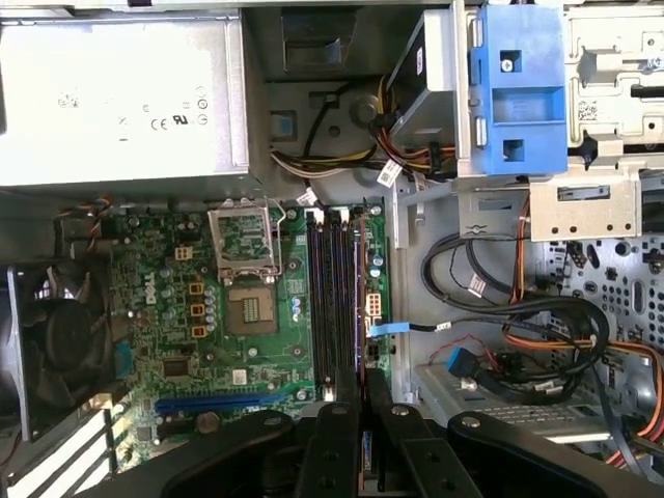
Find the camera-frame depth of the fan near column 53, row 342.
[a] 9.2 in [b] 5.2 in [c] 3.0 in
a
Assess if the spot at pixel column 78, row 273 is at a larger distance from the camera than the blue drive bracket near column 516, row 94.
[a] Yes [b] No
a
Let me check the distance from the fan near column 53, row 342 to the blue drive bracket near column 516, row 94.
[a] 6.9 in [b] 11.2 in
b
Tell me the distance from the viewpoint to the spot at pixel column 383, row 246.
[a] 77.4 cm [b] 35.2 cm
b
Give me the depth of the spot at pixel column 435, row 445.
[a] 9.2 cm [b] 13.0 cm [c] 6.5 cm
a
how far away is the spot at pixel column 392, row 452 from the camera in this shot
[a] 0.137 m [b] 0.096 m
b
